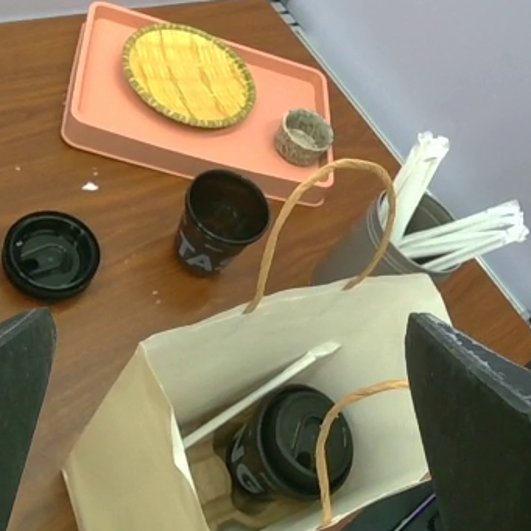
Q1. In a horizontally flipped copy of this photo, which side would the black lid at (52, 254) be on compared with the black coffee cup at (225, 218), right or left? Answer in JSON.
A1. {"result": "right"}

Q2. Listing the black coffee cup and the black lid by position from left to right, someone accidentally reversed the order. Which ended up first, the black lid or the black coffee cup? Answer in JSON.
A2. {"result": "the black coffee cup"}

